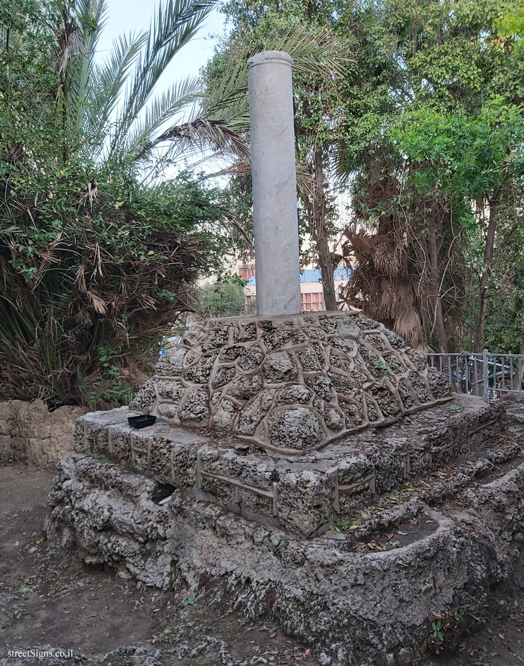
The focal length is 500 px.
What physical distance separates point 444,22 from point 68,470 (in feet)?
27.3

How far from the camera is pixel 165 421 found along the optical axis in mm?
3979

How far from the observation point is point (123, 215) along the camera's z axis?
19.6 ft

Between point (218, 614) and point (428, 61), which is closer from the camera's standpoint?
point (218, 614)

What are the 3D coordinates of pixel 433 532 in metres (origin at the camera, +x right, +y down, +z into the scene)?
(0.96, 1.12, 2.81)

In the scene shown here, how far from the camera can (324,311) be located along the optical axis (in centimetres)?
422

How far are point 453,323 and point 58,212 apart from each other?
24.2 ft

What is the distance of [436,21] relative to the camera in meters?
7.71

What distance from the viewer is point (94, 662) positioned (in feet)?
8.08

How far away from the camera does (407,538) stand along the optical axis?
2.77 m

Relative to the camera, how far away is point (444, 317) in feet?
31.5

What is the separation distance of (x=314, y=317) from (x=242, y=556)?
1832 mm

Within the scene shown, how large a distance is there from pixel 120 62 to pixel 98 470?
5298 millimetres

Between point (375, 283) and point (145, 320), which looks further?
point (375, 283)

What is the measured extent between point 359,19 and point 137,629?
30.9ft

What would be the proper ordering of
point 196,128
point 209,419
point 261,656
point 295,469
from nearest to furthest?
point 261,656, point 295,469, point 209,419, point 196,128

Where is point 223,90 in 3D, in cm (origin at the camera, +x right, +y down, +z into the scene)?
(-52, -329, 679)

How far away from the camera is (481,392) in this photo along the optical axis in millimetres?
7316

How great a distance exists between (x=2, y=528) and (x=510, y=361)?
5664 millimetres

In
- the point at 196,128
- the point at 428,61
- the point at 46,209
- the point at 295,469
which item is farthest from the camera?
the point at 428,61

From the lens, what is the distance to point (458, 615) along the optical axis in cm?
258

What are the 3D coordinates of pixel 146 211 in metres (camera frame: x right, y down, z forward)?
(-1.39, -1.46, 6.03)

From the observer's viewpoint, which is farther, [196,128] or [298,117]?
[298,117]
